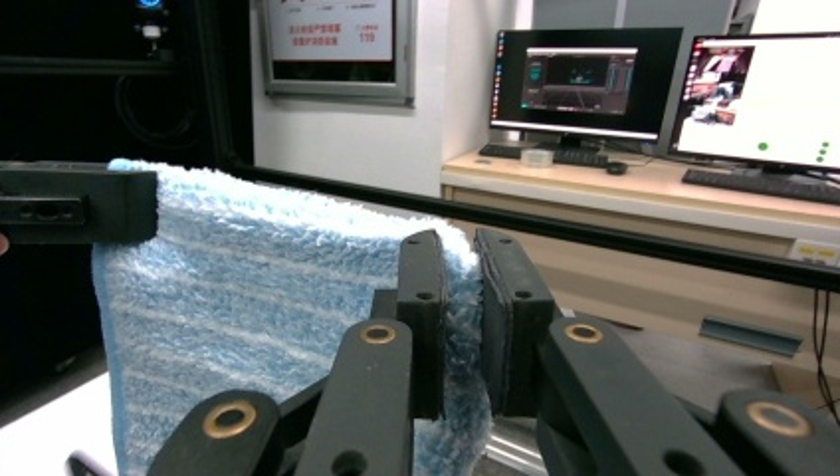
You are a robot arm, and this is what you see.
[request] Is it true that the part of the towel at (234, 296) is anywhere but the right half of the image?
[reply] Yes
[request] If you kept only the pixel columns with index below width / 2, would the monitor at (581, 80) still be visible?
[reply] No
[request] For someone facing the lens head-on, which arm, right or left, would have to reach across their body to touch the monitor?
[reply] Right
